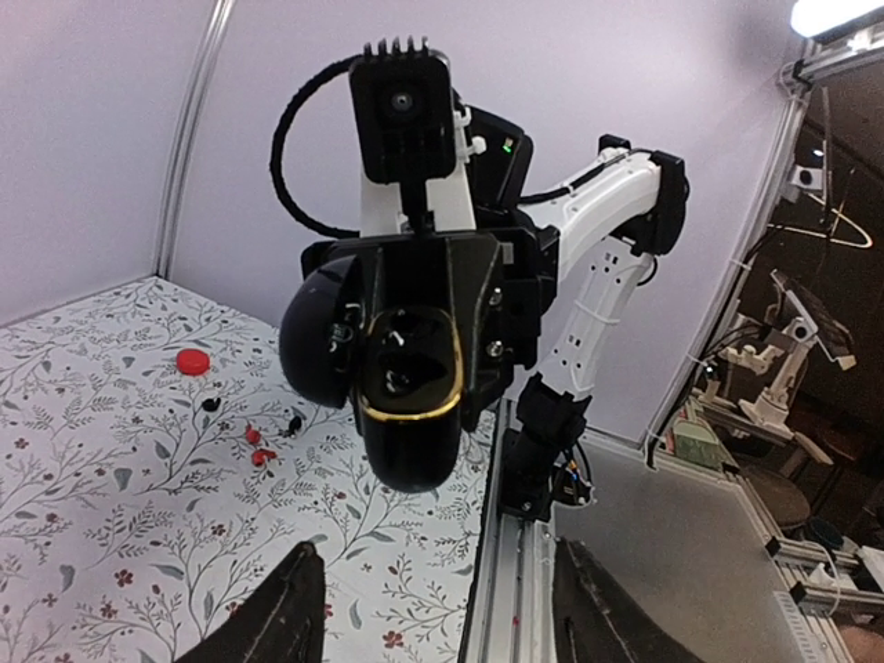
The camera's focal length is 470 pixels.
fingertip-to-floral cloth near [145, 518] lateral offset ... Left 10.4 inches.
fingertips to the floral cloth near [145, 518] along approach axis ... 6.8 inches.
